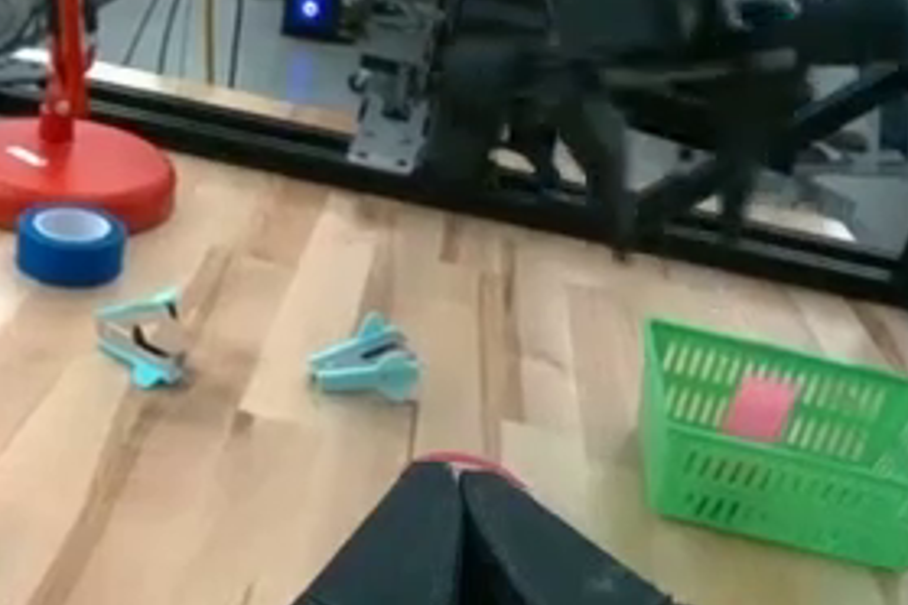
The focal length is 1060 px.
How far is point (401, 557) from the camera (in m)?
0.083
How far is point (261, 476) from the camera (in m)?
0.494
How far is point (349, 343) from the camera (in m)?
0.586
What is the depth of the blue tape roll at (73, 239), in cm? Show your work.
Physical span ≈ 6.0 cm
Opposite edges: (17, 247), (122, 247)
Span in pixels = 122 - 17 = 105 px
Depth = focal length * physical span / span in pixels = 1060 * 6.0 / 105 = 60.6 cm
